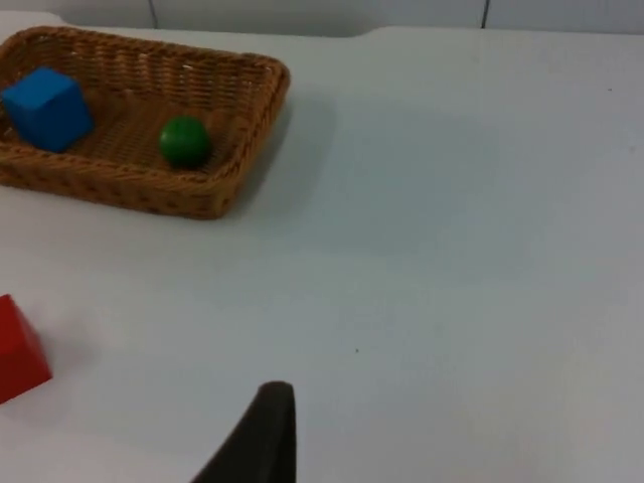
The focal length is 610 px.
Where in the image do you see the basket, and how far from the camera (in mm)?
(191,195), 492 mm

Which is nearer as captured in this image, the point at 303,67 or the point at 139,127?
the point at 139,127

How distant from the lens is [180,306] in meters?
0.473

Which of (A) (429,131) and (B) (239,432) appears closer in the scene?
(B) (239,432)

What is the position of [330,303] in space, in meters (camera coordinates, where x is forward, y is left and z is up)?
(0.469, -0.007, -0.034)

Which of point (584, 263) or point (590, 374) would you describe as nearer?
point (590, 374)

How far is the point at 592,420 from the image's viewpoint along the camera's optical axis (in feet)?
1.313

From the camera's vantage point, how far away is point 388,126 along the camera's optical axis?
60.7 centimetres

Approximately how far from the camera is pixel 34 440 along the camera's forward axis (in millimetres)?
406

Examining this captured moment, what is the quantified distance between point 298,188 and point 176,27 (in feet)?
1.174

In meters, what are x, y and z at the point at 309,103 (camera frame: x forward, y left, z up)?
(0.638, 0.012, 0.162)

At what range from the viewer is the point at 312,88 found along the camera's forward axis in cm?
65.6

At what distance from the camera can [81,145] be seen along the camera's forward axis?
23.02 inches

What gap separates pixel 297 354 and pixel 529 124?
337 millimetres

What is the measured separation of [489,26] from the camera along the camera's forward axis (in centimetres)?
72.3

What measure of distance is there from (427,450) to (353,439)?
0.047 meters

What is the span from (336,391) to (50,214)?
12.07 inches

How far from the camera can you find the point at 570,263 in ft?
1.592
